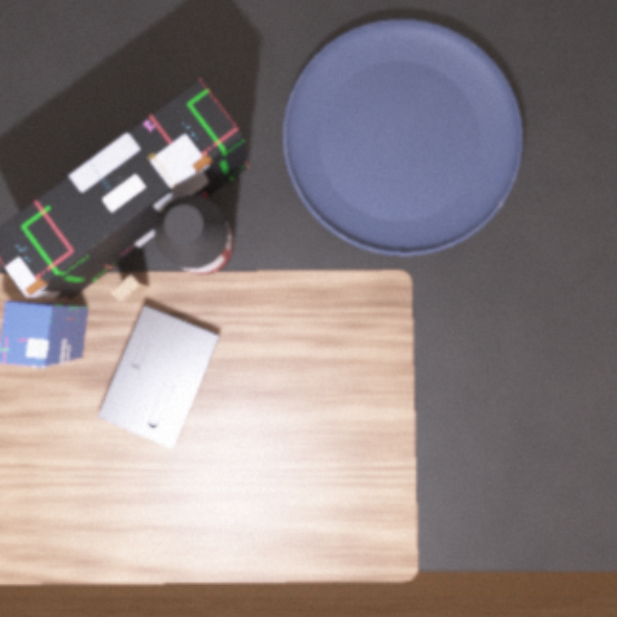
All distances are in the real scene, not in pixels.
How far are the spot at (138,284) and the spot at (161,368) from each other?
around 4 inches
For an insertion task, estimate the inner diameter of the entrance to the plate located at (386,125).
around 9 inches
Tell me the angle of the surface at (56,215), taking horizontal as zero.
around 0°
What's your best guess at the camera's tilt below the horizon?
around 87°
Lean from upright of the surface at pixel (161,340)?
around 90°
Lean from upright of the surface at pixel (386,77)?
around 90°
